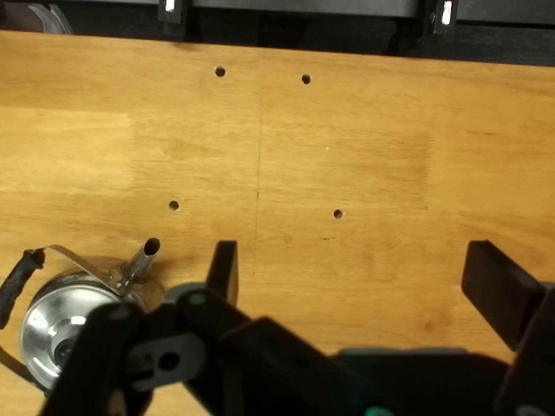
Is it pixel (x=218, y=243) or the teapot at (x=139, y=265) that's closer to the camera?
pixel (x=218, y=243)
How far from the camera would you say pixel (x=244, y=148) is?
39.6 cm
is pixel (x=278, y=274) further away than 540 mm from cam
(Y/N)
N
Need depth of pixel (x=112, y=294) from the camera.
32.8 cm
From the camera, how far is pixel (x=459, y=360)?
9.3 cm
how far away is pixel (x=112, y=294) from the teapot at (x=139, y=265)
4.0 cm
